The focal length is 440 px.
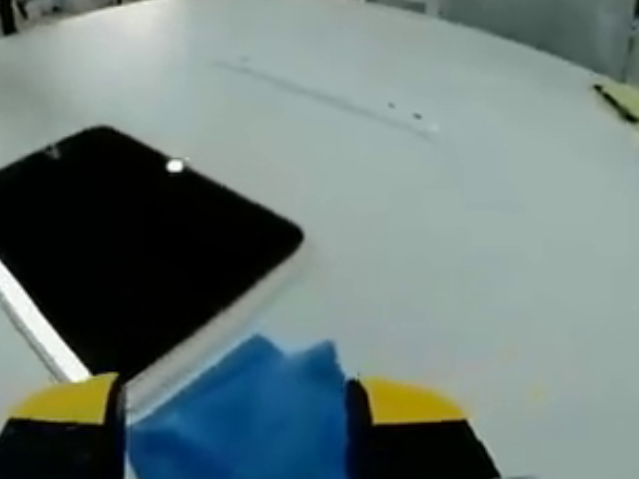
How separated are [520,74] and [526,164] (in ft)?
1.092

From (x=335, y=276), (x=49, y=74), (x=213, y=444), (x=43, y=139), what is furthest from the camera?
(x=49, y=74)

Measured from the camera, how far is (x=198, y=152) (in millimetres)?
341

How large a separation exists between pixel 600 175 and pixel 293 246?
1.153 feet

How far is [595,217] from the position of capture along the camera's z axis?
33.7 cm

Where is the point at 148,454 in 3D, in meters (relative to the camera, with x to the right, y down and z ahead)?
(-0.061, 0.086, 0.148)

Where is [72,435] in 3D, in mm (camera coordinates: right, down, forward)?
(-47, 42, 74)

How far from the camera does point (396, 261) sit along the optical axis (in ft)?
0.882

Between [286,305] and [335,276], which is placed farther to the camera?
[335,276]

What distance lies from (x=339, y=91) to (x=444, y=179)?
0.598 ft

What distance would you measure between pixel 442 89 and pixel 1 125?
0.510m

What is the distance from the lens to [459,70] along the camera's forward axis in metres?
0.598

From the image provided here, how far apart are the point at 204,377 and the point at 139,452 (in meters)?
0.045

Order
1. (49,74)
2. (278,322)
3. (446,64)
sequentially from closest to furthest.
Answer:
(278,322) → (49,74) → (446,64)

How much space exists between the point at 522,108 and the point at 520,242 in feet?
0.969

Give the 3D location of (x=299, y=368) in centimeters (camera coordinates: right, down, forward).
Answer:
(-0.7, 5.3, 17.9)

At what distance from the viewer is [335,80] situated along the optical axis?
49.4 centimetres

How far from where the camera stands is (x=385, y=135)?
39.7cm

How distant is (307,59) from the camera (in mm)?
551

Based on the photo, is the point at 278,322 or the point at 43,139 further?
the point at 43,139

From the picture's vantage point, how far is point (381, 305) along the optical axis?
241 millimetres

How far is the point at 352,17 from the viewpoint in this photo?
79.1 centimetres

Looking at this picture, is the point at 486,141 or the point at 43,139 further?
the point at 486,141
